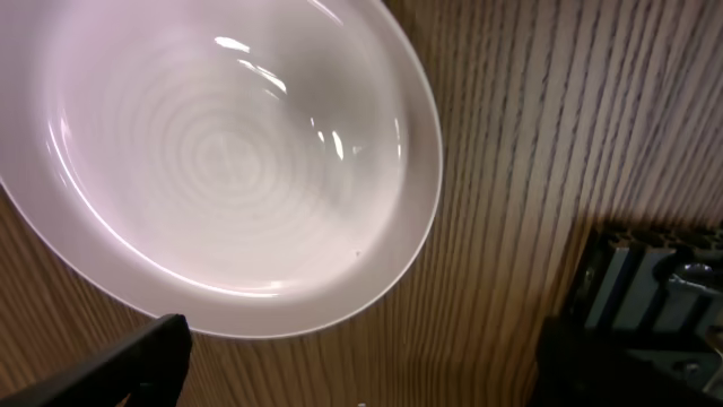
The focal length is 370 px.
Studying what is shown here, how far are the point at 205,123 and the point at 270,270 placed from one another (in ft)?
0.264

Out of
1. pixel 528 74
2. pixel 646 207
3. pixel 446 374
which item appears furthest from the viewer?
pixel 446 374

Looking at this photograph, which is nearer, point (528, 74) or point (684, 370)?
point (528, 74)

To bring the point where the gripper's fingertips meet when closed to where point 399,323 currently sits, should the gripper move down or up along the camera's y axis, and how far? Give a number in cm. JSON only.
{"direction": "down", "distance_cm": 3.5}

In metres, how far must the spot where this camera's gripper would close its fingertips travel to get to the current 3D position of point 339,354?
0.145

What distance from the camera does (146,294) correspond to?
19.0 cm

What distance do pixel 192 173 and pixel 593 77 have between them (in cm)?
17.5

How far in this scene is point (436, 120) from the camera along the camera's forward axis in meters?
0.139

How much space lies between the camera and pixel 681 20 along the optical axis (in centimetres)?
13.2

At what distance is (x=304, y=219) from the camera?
0.177m

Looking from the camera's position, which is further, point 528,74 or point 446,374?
point 446,374

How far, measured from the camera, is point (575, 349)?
78mm

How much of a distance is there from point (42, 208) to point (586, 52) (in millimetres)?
241

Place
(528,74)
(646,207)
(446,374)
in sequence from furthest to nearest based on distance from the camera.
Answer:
1. (446,374)
2. (646,207)
3. (528,74)

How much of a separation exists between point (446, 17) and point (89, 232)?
0.190m

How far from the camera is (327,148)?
0.160 meters

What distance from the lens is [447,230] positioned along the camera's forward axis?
179mm

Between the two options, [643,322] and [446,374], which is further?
[446,374]

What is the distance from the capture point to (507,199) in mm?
170

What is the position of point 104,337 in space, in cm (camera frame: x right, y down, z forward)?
(-16.0, 8.5, 22.9)

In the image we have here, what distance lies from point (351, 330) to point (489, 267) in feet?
0.286

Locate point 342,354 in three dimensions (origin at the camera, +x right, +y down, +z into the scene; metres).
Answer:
(-0.010, 0.094, 0.226)

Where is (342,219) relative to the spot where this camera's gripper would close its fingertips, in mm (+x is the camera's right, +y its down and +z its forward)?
(-7, -26, 81)

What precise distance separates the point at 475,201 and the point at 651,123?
77mm

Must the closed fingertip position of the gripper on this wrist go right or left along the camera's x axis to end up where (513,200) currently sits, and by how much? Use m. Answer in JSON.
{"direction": "right", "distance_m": 0.072}

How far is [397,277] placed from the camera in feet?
0.565

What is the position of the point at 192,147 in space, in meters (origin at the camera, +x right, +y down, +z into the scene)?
(-0.074, -0.024, 0.163)
